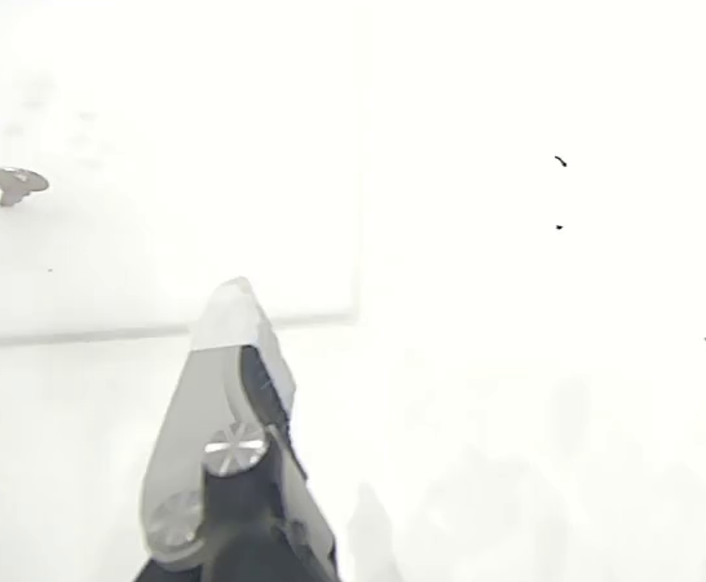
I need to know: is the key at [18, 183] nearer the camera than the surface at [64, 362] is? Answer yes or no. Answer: no
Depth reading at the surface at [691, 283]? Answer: The camera sees the surface at [691, 283] at a depth of 22.3 cm.
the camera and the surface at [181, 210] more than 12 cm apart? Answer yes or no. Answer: yes
